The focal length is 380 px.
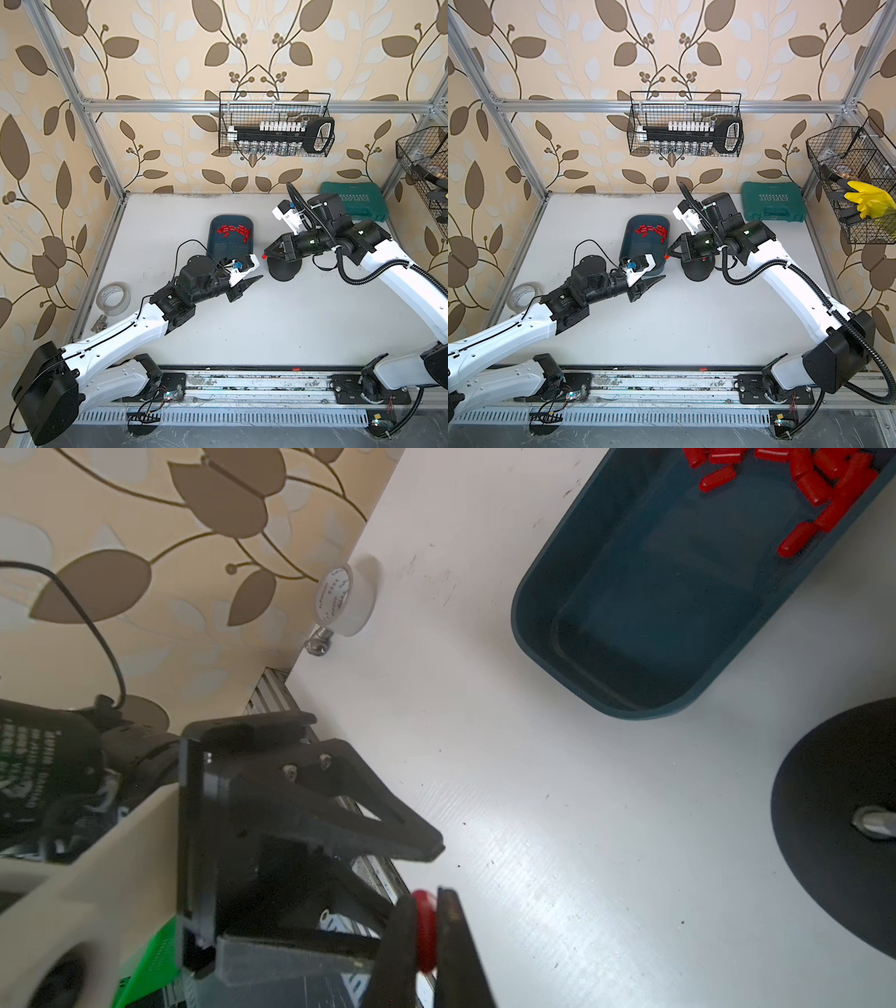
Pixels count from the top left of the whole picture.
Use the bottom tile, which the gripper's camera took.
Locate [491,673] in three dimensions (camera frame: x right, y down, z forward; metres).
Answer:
(0.047, -0.057, 0.425)

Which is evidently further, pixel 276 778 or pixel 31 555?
pixel 31 555

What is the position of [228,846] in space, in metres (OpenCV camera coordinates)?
(-0.086, 0.043, 0.147)

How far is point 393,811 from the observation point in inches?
6.08

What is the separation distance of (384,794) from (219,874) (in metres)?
0.069

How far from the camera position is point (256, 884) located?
0.162 m

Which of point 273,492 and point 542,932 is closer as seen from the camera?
point 542,932

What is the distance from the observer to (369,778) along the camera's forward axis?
17.2 cm

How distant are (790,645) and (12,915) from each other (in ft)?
1.350

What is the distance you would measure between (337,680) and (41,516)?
409mm

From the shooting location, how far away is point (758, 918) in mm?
278

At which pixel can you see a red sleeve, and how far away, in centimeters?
(424,932), 8.8 centimeters

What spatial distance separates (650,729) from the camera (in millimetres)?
329

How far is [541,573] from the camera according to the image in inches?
13.31

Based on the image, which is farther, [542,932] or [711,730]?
[542,932]

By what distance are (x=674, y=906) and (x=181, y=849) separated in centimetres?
32.3

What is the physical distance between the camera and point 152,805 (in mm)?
140

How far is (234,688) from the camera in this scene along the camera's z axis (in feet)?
2.317
